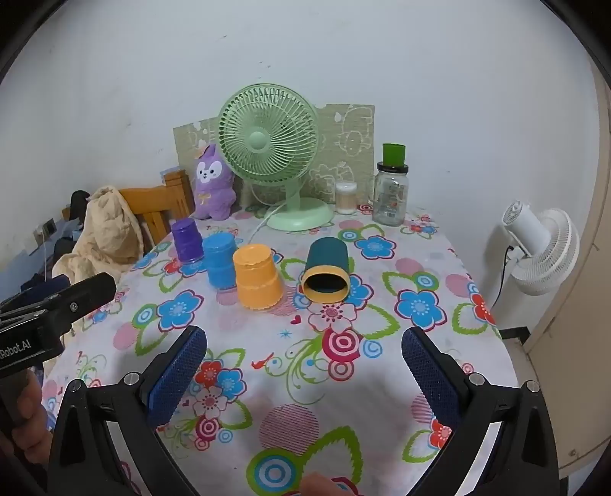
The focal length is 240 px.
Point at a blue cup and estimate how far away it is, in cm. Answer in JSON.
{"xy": [219, 247], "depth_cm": 33.1}
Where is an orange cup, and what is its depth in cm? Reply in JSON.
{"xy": [259, 283], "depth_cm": 30.5}
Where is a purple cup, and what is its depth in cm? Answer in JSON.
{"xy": [187, 238], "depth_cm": 42.6}
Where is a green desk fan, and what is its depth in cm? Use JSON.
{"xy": [268, 126], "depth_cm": 37.5}
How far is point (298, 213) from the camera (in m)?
0.558
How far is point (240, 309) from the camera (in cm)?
33.5
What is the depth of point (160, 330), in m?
0.301
